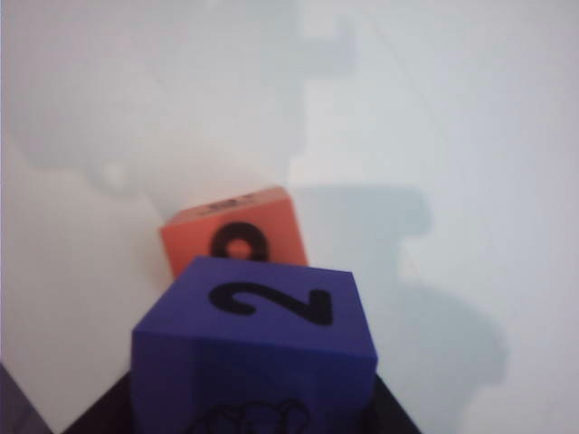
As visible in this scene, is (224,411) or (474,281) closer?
(224,411)

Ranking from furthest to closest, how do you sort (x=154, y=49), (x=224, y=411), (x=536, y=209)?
1. (x=536, y=209)
2. (x=154, y=49)
3. (x=224, y=411)

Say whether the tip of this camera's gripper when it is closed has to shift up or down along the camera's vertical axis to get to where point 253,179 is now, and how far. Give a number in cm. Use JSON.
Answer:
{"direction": "up", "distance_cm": 5.5}

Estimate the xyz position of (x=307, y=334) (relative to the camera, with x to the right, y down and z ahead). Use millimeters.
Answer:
(3, 26, 89)

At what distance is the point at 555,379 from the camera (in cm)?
22.9

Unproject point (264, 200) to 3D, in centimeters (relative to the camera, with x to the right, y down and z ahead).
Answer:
(-1.2, -0.6, 15.8)

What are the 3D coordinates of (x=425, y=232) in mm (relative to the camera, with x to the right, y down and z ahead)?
(66, 9, 209)

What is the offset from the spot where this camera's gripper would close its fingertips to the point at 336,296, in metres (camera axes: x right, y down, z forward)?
(0.020, -0.015, 0.016)

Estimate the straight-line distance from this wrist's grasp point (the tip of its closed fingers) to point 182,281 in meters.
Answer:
0.03

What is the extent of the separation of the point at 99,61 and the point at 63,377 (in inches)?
6.01

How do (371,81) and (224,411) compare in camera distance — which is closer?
(224,411)

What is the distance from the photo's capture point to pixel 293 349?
0.273ft

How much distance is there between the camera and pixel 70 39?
0.594 feet

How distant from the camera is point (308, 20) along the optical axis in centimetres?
18.8

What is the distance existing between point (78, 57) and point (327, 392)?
177 millimetres

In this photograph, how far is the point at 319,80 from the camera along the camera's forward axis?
193mm

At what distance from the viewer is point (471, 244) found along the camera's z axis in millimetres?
212

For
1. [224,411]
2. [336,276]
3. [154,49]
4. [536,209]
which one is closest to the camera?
[224,411]

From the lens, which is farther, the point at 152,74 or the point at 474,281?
the point at 474,281

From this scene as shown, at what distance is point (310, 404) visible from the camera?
0.282 feet

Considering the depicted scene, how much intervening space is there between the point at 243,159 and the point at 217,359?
0.411ft

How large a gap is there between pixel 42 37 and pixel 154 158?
0.07 m

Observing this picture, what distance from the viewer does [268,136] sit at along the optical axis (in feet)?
0.64

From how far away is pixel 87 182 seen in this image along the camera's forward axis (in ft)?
0.63

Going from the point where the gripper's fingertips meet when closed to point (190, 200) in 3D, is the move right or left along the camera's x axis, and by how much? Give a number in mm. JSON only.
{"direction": "left", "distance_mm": 41}

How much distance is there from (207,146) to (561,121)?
0.573 ft

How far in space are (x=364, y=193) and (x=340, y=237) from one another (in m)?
0.03
